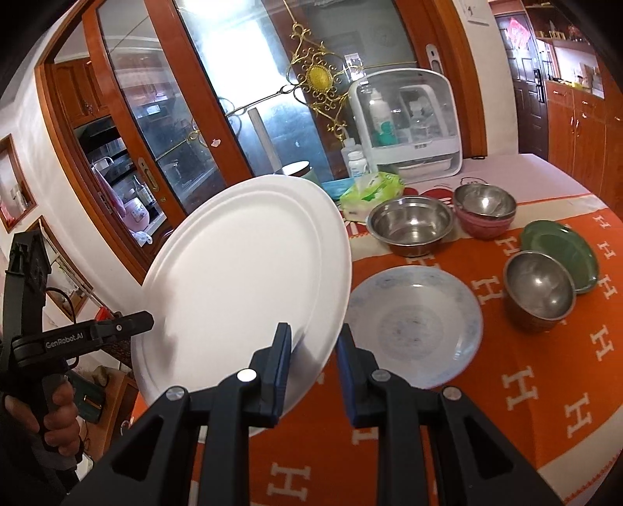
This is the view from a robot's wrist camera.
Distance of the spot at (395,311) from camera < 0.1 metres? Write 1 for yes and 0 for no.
0
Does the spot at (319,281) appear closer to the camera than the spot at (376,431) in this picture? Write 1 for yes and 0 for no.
1
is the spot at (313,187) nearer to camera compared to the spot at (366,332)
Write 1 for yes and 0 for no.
1
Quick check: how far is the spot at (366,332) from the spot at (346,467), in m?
0.167
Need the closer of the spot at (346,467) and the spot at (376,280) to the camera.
spot at (346,467)
